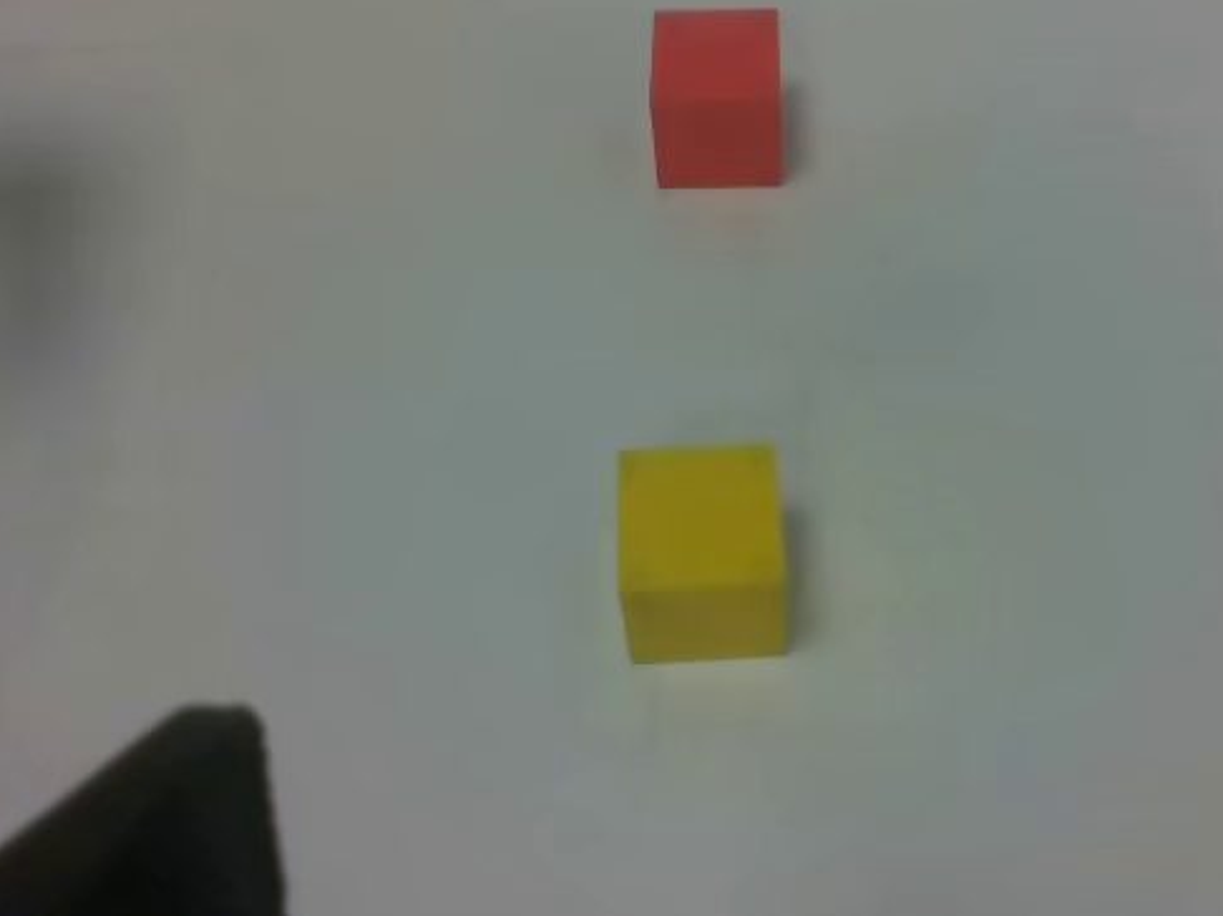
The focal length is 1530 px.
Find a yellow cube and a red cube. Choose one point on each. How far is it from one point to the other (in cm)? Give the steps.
Yellow cube: at (703, 554), depth ~ 37.2 cm
Red cube: at (715, 94), depth ~ 46.5 cm
Gap across the image ~ 13.0 cm
Depth gap = 46.5 - 37.2 = 9.3 cm
Distance = sqrt(gap across the image**2 + depth gap**2) = sqrt(13.0**2 + 9.3**2) = 16.0 cm
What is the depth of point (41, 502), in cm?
43.2
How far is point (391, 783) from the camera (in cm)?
37.7
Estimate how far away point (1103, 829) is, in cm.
36.4
